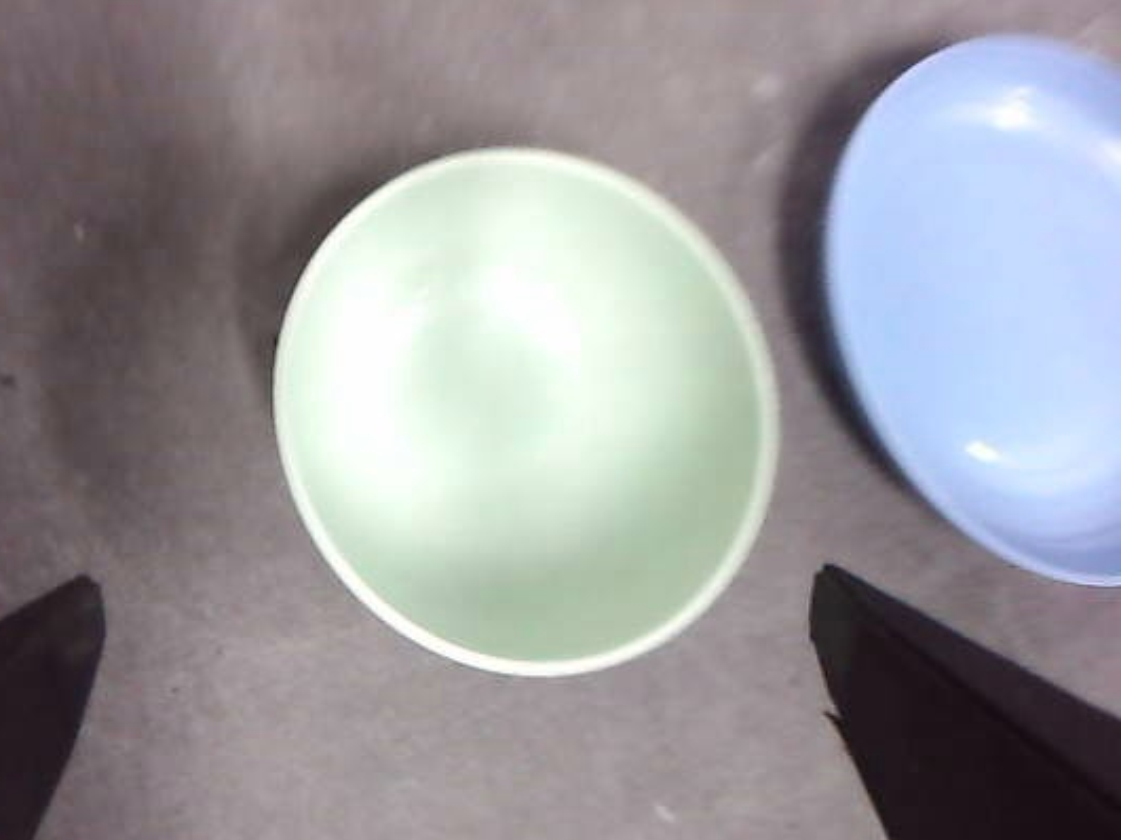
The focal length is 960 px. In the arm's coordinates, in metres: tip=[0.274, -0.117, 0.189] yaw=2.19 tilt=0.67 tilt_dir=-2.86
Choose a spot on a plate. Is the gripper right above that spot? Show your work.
Plate: pixel (1003, 304)
Spot straight below the gripper: (323, 621)
Gap right in the image: about 0.244 m
Gap up in the image: about 0.111 m
Image right, in the arm's axes = (cos(yaw), sin(yaw)) = (cos(2.19), sin(2.19)) = (-0.580, 0.814)
Image up, in the arm's axes = (-sin(yaw), cos(yaw)) = (-0.814, -0.580)
Move = gap right * image right + gap up * image up = 0.244 * (-0.580, 0.814) + 0.111 * (-0.814, -0.580) = (-0.232, 0.134) m
New position = tip + move = (0.274, -0.117) + (-0.232, 0.134) = (0.042, 0.017) m
Length of the move = sqrt((-0.232)^2 + 0.134^2) = 0.268 m
Lined up (within 0.02 m)? 0.268 >= 0.02, so no
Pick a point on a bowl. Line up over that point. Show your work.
Bowl: pixel (526, 412)
Spot straight below the gripper: (323, 621)
Gap right in the image: about 0.060 m
Gap up in the image: about 0.062 m
Image right, in the arm's axes = (cos(yaw), sin(yaw)) = (cos(2.19), sin(2.19)) = (-0.580, 0.814)
Image up, in the arm's axes = (-sin(yaw), cos(yaw)) = (-0.814, -0.580)
Move = gap right * image right + gap up * image up = 0.060 * (-0.580, 0.814) + 0.062 * (-0.814, -0.580) = (-0.085, 0.013) m
New position = tip + move = (0.274, -0.117) + (-0.085, 0.013) = (0.189, -0.104) m
Length of the move = sqrt((-0.085)^2 + 0.013^2) = 0.086 m
Lined up before the move (within 0.02 m)? 0.086 >= 0.02, so no
